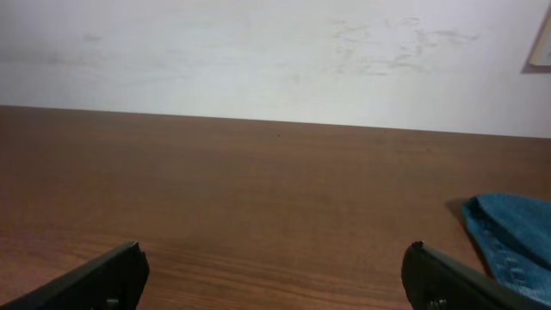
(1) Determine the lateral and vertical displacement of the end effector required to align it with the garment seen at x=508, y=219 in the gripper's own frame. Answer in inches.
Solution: right 10, down 5
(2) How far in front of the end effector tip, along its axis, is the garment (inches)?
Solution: 7
